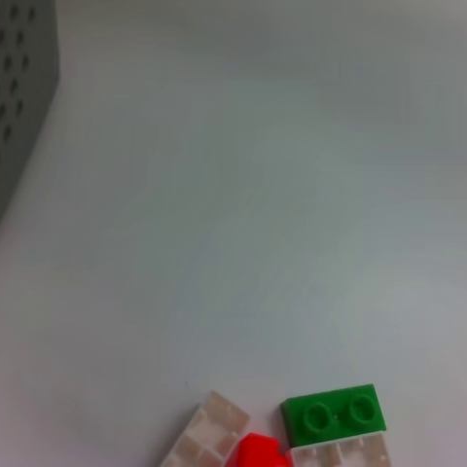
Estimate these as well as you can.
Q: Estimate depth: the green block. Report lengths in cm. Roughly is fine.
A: 19 cm.
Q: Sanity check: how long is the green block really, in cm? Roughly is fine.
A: 3 cm.
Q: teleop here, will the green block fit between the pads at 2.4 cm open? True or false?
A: True.
